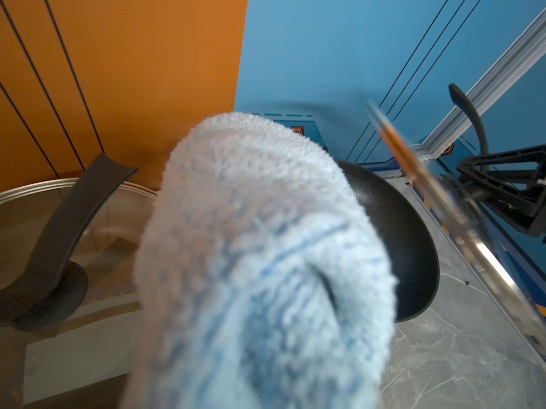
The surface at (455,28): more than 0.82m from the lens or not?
no
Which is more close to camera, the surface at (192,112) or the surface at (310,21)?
the surface at (310,21)
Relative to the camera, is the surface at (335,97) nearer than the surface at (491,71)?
yes
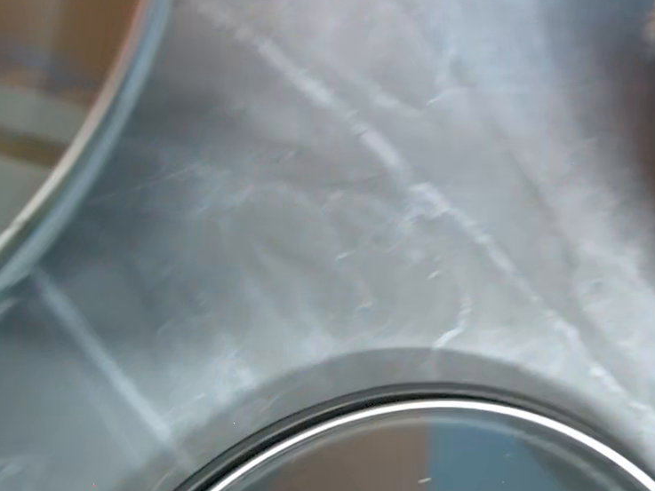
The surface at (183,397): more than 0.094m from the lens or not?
yes
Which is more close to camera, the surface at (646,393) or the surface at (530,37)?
the surface at (646,393)
